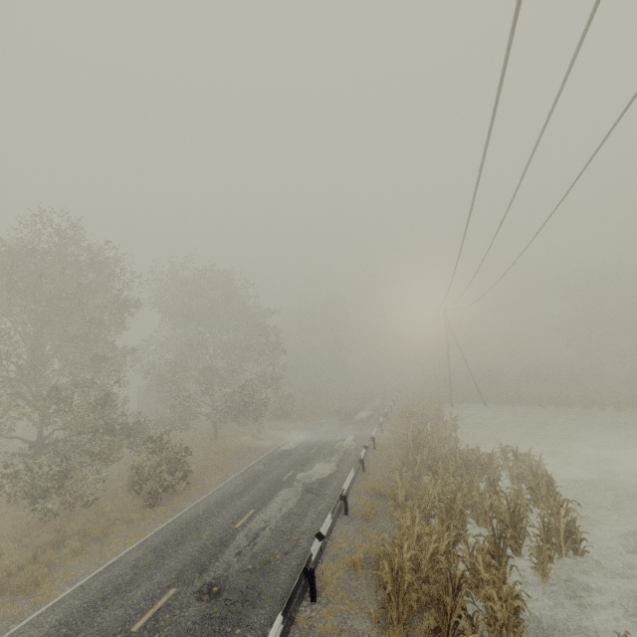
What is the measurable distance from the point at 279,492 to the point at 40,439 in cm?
1327

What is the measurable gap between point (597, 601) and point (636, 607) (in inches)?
32.9

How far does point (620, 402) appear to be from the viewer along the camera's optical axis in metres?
29.3

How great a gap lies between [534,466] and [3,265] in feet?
85.5

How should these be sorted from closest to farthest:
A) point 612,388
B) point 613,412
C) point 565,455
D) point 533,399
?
point 565,455 → point 613,412 → point 533,399 → point 612,388

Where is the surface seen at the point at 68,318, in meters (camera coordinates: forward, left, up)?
(17.27, 13.57, -0.03)

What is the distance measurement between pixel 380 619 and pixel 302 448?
53.9 feet

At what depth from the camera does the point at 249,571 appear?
1015 centimetres

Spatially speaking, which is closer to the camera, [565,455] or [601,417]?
[565,455]

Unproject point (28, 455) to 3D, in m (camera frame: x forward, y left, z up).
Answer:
(16.83, 15.33, -7.23)

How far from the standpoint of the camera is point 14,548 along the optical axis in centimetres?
1230

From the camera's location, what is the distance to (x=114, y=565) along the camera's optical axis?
1120 cm

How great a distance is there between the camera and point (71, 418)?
50.6 feet

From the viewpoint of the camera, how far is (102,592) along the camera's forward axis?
9766 mm

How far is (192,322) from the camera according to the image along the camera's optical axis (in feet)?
95.5

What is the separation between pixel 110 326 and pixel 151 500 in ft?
31.0

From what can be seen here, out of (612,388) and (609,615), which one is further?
(612,388)

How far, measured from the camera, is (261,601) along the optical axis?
29.1ft

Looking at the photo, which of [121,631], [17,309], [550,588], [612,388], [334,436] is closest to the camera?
[121,631]

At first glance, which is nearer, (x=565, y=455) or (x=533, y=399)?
(x=565, y=455)
